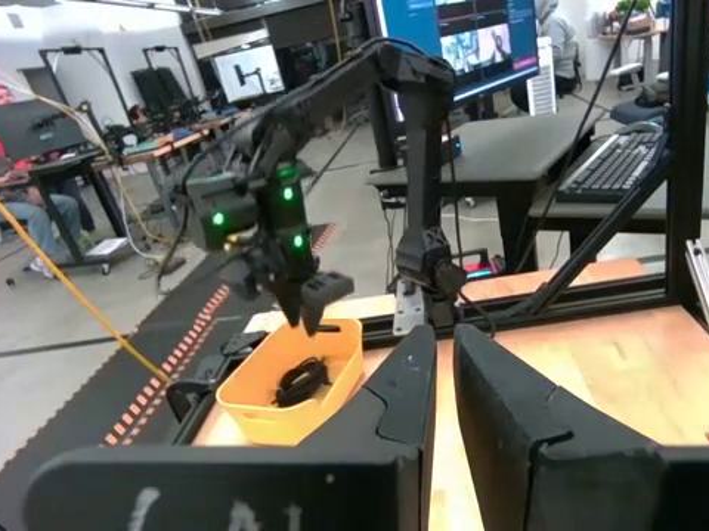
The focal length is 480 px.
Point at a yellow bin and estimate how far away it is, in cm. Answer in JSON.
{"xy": [273, 425], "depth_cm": 58.2}
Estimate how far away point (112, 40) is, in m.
4.817
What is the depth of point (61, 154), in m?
3.764
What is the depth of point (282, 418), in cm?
57.1
